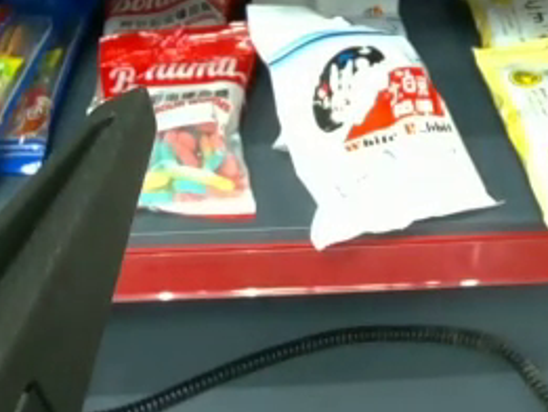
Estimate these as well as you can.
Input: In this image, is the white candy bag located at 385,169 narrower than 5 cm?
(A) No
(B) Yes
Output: A
